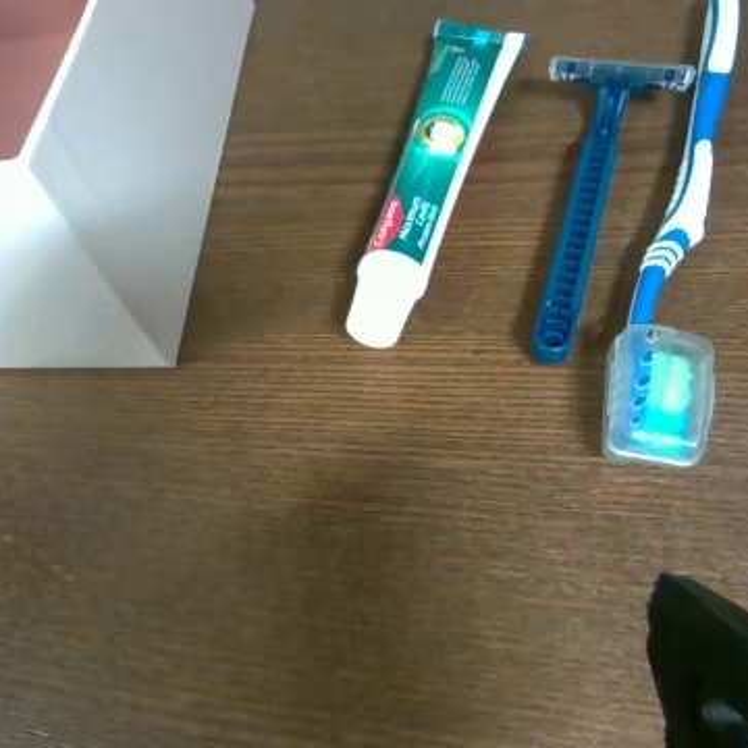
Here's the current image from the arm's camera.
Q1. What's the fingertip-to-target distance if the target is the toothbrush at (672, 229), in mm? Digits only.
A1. 170

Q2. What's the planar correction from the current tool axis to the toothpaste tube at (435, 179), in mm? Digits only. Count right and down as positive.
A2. (45, -38)

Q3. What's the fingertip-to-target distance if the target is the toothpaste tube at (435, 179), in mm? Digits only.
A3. 160

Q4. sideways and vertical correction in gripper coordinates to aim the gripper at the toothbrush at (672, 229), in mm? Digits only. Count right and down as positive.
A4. (111, -27)

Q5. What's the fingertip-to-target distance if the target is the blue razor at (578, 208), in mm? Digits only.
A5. 171

